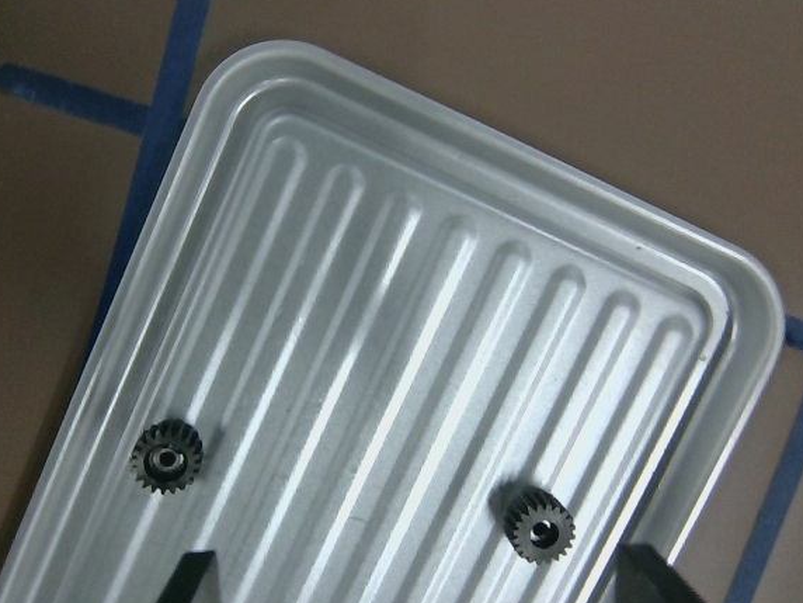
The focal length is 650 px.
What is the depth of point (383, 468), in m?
0.225
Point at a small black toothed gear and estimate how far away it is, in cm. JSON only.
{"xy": [167, 454], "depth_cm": 21.3}
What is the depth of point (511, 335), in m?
0.220
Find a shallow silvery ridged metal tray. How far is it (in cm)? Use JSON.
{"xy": [400, 314], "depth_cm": 21.8}
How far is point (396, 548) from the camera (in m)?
0.229
